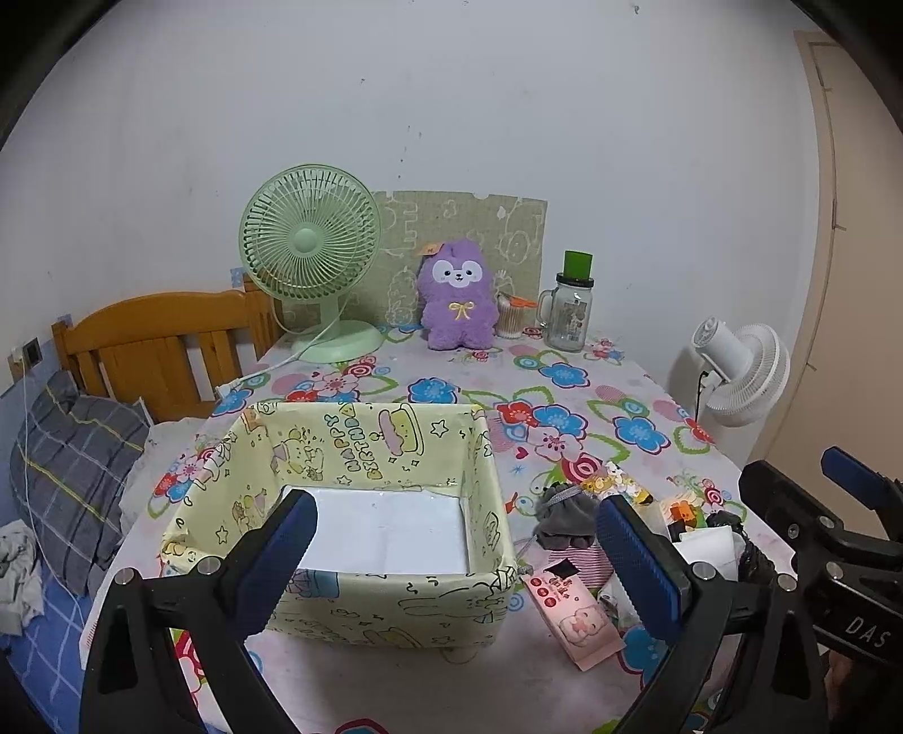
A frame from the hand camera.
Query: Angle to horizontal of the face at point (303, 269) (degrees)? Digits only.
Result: 73
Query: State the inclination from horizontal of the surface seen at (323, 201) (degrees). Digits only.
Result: 82
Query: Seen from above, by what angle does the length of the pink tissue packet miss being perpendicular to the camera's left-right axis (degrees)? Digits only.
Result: 24
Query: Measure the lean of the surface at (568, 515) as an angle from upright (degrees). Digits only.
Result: 76
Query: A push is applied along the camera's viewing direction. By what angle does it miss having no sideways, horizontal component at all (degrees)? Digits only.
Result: 65
